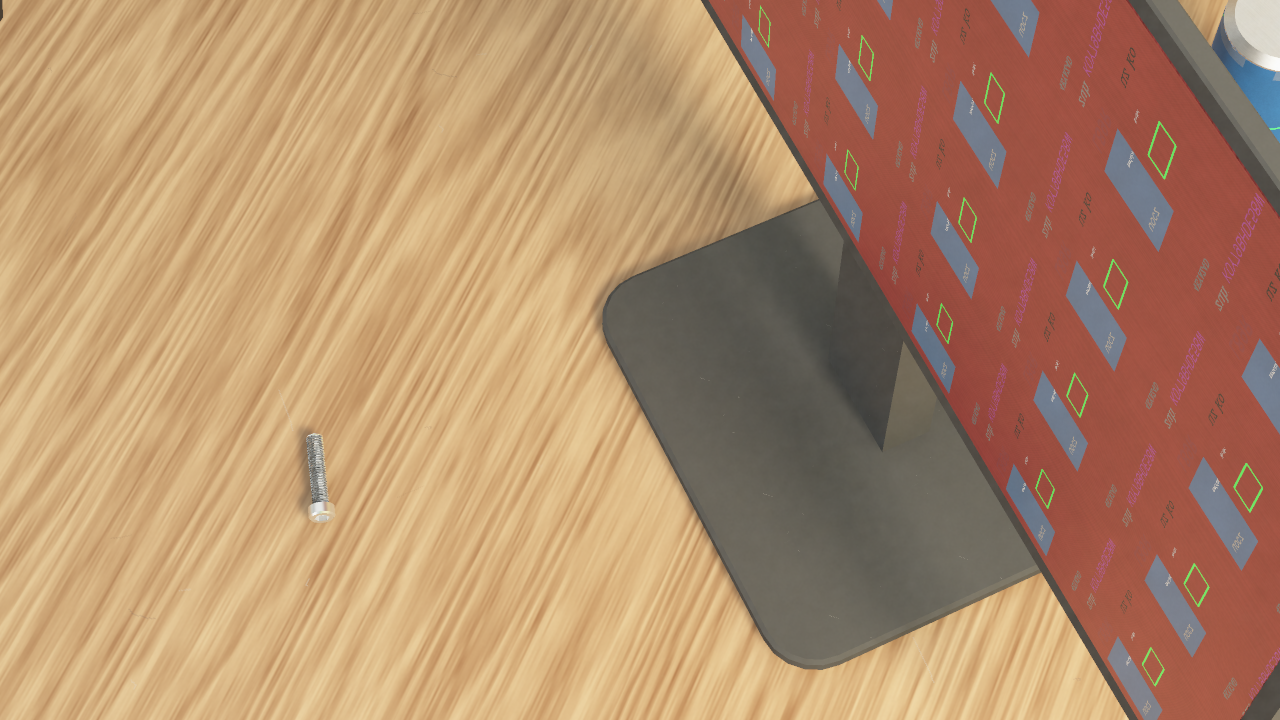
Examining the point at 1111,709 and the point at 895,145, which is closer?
the point at 895,145

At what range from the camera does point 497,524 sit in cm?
109.5

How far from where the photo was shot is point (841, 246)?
1.151 m

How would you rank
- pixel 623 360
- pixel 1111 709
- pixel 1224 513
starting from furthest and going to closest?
pixel 623 360 > pixel 1111 709 > pixel 1224 513

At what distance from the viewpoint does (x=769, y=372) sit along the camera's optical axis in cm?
111.9

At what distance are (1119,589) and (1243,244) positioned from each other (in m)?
0.230

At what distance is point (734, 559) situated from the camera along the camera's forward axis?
107.5cm

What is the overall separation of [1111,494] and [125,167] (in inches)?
23.00

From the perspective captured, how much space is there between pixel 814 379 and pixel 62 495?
14.16 inches

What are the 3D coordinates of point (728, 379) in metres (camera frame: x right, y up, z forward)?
(0.042, -0.009, 1.118)

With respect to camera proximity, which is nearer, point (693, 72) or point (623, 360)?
point (623, 360)

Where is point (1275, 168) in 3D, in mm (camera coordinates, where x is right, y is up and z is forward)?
(167, 50, 616)

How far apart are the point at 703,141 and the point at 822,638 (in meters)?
0.277

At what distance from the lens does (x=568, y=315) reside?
1.146m

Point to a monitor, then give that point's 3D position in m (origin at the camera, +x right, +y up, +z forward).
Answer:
[1033,317], at (0.137, 0.015, 0.816)

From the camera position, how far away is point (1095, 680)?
3.467 ft

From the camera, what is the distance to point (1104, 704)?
41.39 inches

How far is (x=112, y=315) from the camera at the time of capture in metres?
1.149
